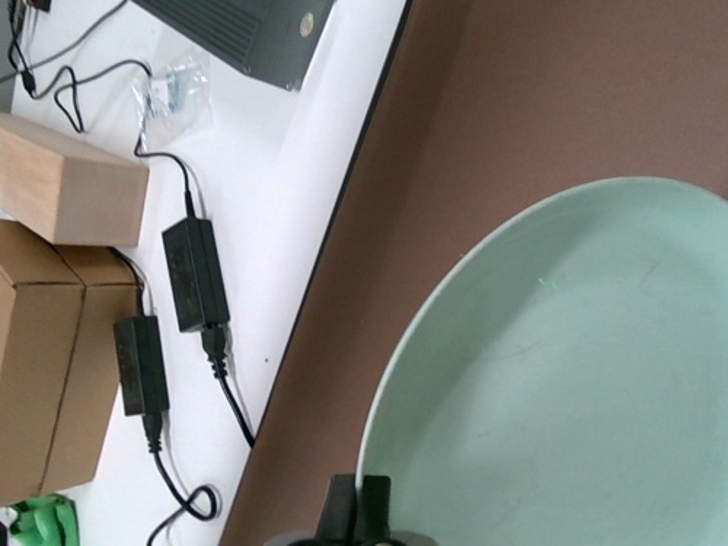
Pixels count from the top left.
1. Along the viewing direction, how far away is the spot at pixel (99, 101)? Tell me briefly.
Somewhere near 70 cm.
2. From where the camera sits, does the spot at pixel (192, 287) lie nearer than the spot at pixel (680, 133)?
nope
3. In this picture, how far from the camera is the green plate at (606, 406)? Tell me briefly.
Maybe 18 cm.
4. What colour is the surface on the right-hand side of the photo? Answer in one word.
Brown
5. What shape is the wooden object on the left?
It is a rectangular block with flat sides.
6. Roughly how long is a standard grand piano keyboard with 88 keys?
A standard 88-key piano keyboard is a little over 1.2 metres long.
7. distance camera the spot at pixel (472, 13)
Answer in a sentence.
That's 38 cm.
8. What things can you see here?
There is a pale green dish, two black power adapters with cables, a cardboard box, a wooden block, a clear plastic bag, a dark metal case and something bright green.
